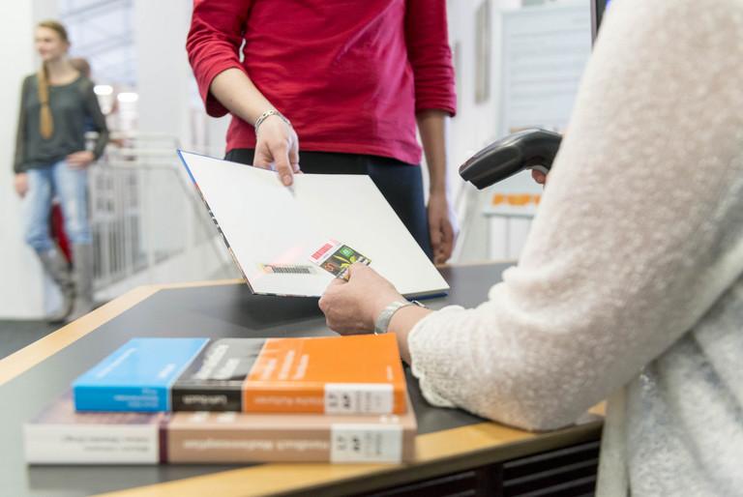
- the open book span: 360 millimetres
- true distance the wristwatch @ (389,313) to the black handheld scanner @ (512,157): 245 millimetres
